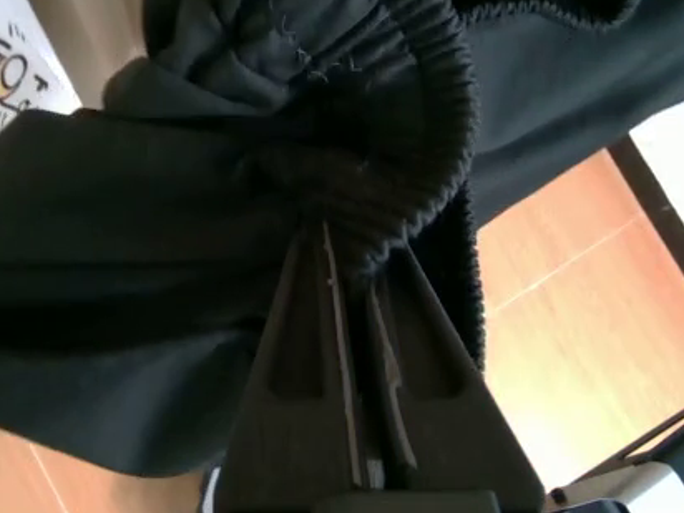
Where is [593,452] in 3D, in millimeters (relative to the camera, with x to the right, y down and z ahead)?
(611, 478, 1357)

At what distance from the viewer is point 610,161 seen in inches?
59.15

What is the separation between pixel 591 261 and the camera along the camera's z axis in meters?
1.445

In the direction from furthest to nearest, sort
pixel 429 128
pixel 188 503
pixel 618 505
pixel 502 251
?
pixel 502 251
pixel 188 503
pixel 618 505
pixel 429 128

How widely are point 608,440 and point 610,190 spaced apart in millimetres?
645

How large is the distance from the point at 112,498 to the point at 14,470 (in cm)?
20.8

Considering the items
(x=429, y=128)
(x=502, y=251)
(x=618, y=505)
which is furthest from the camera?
(x=502, y=251)

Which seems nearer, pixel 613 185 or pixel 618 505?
pixel 618 505

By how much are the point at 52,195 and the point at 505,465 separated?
0.117 m

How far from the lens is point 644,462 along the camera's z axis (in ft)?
1.414

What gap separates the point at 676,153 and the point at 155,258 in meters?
1.507

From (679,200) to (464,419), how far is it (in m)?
1.565

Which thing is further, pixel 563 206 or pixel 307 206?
pixel 563 206

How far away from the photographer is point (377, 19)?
0.113 metres

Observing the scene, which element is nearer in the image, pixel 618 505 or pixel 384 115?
pixel 384 115

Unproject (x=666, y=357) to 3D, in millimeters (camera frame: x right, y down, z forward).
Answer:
(830, 260, 1440)

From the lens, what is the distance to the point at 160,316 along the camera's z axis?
13.6 cm

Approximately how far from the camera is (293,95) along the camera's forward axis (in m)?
0.125

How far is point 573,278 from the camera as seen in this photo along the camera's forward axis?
1427 millimetres

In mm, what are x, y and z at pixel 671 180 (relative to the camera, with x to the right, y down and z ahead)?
(818, -191, 1399)

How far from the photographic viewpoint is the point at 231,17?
0.112 metres

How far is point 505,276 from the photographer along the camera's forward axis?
1.391 metres

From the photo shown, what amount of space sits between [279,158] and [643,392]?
60.76 inches
